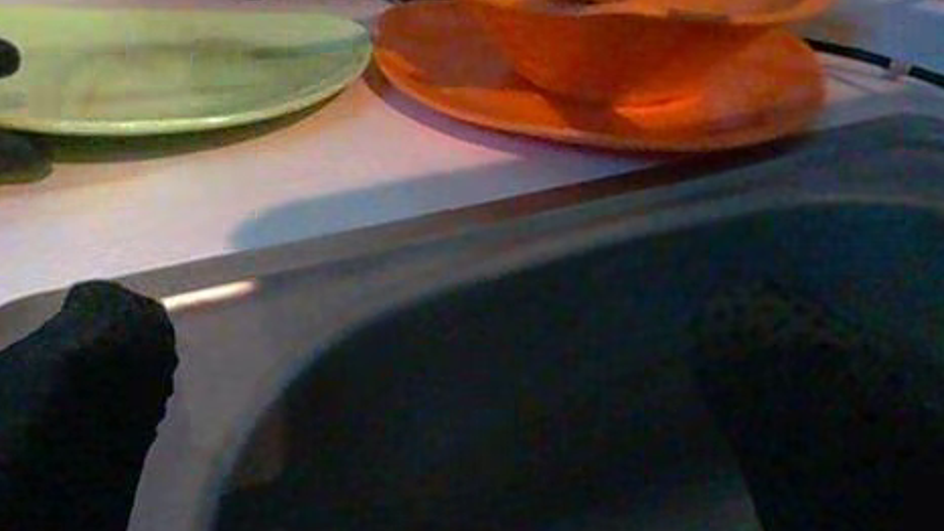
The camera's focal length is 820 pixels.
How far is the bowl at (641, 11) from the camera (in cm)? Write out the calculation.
Actual size ≈ 14.4 cm
Endpoints: (470, 11), (821, 11)
Size in pixels = 821 - 470 = 351 px
Distance = focal length × actual size / size in pixels = 820 × 14.4 / 351 = 33.6 cm
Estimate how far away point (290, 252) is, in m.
0.27
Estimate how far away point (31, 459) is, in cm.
6.7
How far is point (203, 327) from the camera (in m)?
0.24
